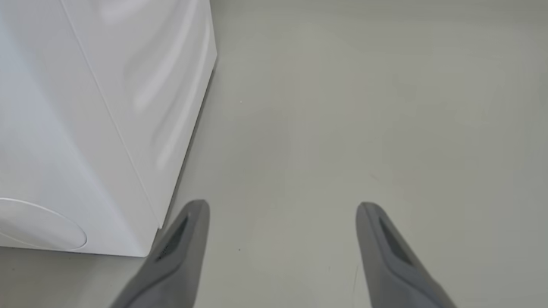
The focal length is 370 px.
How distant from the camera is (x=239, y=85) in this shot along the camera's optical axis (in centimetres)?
62.4

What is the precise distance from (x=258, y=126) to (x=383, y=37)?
332 mm

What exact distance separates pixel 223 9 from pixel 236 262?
58.4 cm

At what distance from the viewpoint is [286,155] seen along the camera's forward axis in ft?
1.704

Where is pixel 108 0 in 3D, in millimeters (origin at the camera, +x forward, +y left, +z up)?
(287, 131, 121)

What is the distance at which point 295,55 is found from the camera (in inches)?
26.72

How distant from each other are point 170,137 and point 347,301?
0.887 ft

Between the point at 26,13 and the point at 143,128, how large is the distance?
0.566 ft

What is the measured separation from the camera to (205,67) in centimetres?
58.5

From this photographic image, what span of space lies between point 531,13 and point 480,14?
0.368 feet

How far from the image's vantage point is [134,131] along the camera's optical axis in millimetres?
348

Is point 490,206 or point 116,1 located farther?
point 490,206

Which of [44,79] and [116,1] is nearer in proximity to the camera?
[44,79]

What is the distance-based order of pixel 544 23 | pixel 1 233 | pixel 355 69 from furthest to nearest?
1. pixel 544 23
2. pixel 355 69
3. pixel 1 233

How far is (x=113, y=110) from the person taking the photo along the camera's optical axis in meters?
0.309

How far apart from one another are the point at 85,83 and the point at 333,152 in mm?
338

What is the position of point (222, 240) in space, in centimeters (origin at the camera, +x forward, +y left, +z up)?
(43.4, 6.0, -10.1)

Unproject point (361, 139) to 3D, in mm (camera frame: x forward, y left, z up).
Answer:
(535, -125, 20)

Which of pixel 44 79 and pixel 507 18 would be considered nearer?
pixel 44 79

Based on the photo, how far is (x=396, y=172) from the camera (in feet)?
1.616

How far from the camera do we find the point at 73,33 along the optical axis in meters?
0.249

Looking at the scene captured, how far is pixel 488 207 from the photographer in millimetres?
451

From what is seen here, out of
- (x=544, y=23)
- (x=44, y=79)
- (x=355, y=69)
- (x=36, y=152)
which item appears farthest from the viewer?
(x=544, y=23)
